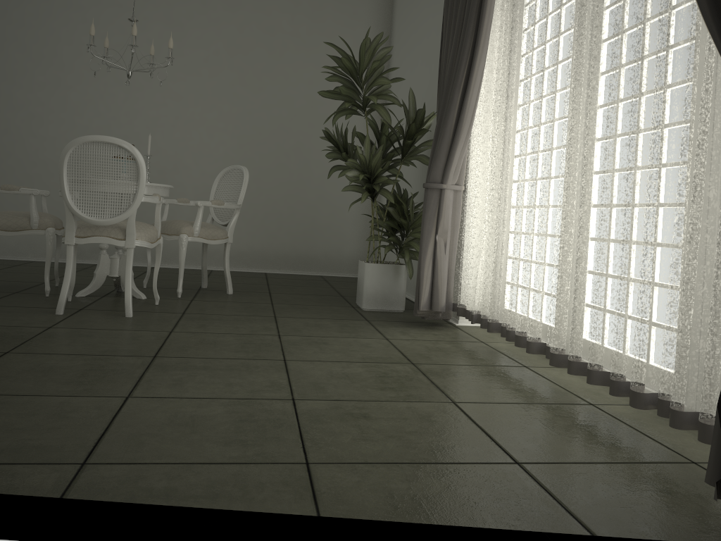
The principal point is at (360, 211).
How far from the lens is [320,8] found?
7107mm

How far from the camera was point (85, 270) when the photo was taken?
6.04 meters

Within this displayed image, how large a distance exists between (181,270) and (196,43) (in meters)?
3.24

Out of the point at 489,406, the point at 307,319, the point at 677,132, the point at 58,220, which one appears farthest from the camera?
the point at 58,220

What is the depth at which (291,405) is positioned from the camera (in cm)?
223

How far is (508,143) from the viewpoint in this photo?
345 cm

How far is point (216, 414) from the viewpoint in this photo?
2.07 meters

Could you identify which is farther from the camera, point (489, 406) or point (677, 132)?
point (489, 406)

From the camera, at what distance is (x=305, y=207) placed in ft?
23.2

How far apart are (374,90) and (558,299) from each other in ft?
8.05

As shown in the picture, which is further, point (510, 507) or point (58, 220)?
point (58, 220)

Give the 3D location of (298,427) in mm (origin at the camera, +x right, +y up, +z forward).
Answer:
(-198, -694, 1997)

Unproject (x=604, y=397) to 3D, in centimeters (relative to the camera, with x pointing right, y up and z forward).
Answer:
(103, -78, 262)

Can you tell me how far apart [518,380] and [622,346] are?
0.66 metres

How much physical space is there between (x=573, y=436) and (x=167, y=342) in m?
1.96

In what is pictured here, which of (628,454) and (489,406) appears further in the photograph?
(489,406)

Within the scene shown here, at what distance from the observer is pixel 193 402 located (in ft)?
7.16

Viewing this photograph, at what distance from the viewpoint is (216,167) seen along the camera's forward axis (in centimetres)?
691

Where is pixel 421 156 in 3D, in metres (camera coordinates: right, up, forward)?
(0.43, 0.40, 4.43)

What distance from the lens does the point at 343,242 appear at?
7.16 m

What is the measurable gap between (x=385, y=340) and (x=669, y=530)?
84.6 inches

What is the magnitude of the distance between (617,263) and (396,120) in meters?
4.44

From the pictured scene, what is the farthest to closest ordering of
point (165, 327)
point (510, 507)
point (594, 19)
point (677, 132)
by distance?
point (165, 327) > point (594, 19) > point (677, 132) > point (510, 507)
